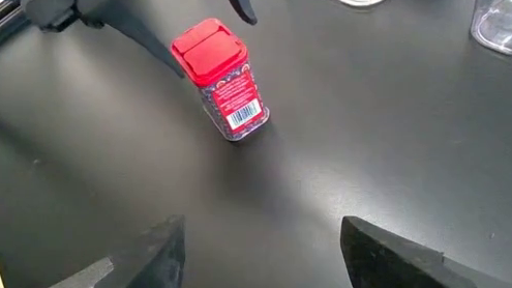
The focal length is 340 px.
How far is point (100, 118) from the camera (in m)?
0.395
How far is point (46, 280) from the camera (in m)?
0.304
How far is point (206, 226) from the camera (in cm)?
28.1
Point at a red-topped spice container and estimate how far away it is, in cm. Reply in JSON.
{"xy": [210, 51], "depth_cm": 26.0}
